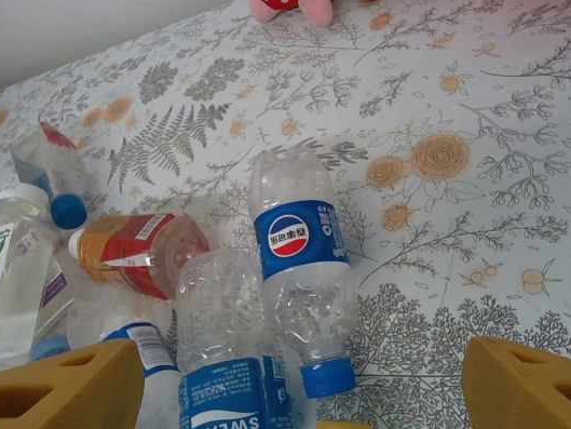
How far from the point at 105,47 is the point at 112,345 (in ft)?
2.235

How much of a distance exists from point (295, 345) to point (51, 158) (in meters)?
0.334

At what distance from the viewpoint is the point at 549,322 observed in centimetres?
22.9

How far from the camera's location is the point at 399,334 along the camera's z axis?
0.859 feet

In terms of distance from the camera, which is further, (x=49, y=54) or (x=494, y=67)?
(x=49, y=54)

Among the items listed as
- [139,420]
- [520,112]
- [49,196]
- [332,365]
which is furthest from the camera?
[49,196]

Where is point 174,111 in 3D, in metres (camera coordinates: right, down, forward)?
(-0.120, -0.111, 0.463)

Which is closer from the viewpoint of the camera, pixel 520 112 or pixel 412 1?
pixel 520 112

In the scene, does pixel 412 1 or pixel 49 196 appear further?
pixel 49 196

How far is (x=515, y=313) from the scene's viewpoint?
23.9cm

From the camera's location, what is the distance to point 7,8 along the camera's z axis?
61.2 cm

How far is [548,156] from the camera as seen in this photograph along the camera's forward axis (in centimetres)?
26.7

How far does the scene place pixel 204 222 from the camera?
374mm

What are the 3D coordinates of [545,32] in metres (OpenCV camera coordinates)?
(0.195, -0.136, 0.306)

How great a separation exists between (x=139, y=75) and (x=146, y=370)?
1.256 feet

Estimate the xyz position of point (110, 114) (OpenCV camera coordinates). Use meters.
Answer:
(-0.211, -0.122, 0.517)

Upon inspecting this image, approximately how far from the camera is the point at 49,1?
594 millimetres

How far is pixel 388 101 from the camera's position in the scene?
1.125 ft

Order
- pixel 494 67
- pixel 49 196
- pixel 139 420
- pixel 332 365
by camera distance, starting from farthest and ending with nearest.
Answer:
1. pixel 49 196
2. pixel 494 67
3. pixel 139 420
4. pixel 332 365

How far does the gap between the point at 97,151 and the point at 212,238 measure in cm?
22.2

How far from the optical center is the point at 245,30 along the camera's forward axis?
1.546 ft

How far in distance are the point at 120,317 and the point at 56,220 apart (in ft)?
0.538

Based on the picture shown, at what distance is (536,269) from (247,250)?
0.202m
